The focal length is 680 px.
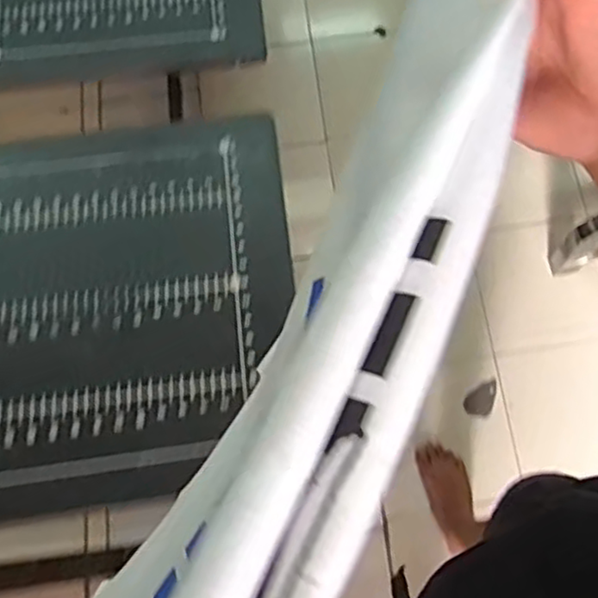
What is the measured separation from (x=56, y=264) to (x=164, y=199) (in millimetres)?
128

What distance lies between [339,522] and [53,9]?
823 millimetres

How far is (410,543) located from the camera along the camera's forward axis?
1.456 m

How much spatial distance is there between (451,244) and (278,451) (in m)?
0.090

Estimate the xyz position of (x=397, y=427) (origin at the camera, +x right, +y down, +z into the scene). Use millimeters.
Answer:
(32, 40, 214)

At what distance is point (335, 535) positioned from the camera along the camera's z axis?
205 millimetres

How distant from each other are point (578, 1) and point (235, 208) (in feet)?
1.679

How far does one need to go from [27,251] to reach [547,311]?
4.200 feet

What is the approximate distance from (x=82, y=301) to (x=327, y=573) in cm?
57.3

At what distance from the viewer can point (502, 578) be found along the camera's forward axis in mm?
464

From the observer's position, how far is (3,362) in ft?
2.324

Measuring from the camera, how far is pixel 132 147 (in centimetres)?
77.1

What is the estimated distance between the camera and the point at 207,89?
173.4 cm

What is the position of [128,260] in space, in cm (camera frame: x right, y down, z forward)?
(-17.3, -4.3, 72.8)

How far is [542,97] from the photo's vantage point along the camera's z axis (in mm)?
298

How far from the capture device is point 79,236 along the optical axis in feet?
2.429

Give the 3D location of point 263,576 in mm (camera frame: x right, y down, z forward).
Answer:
(-9, 79, 202)

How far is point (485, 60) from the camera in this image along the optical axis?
24.1 centimetres
